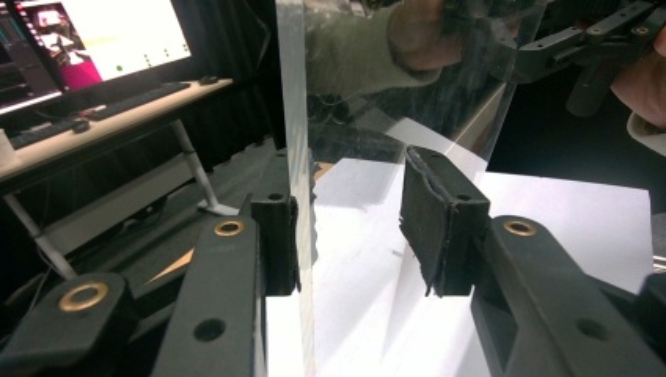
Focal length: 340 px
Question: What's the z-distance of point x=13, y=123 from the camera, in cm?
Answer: around 131.7 cm

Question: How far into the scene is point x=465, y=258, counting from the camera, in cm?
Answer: around 8.5 cm

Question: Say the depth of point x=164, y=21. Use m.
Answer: around 1.630 m

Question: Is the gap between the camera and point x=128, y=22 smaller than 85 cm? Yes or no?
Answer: no

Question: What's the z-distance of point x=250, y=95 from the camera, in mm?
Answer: around 2705 mm

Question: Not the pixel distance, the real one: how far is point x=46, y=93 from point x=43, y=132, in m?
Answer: around 0.241 m

